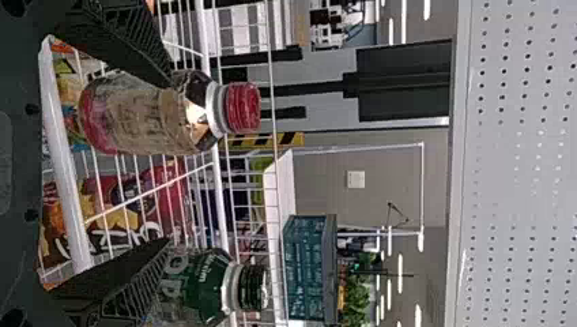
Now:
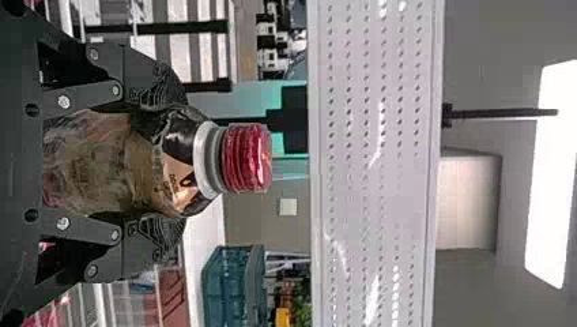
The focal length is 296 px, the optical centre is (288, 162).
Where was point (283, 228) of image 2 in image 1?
[351, 200]
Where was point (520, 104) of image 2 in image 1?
out of view
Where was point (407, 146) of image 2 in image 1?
out of view
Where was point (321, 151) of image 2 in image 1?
[469, 79]
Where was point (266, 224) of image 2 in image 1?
[332, 197]
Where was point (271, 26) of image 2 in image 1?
out of view
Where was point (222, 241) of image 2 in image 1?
[293, 212]
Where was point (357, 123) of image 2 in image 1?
[516, 42]
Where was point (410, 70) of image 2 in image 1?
out of view
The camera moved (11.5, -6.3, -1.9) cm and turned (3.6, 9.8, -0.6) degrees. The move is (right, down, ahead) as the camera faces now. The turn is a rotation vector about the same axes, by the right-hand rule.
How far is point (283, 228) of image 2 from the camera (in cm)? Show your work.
Match in image 1: (351, 200)
Lens distortion: small
Without the rotation = (351, 200) rotated by (-3.6, -9.8, 0.6) degrees = (299, 219)
Disparity in x = 299 − 283 = 16 px
Pixels from centre = 299 − 288 = 11 px
Depth = (focal length × move right − pixels from centre × move ahead) / disparity = (296 × 11.5 − 11 × (-1.9)) / 16 = (3404 − (-20.9)) / 16 = 3424.9 / 16 = 214.1 cm
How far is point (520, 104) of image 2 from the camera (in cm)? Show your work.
Match in image 1: out of view, so can't triangulate
Estimated depth ≈ 197.3 cm
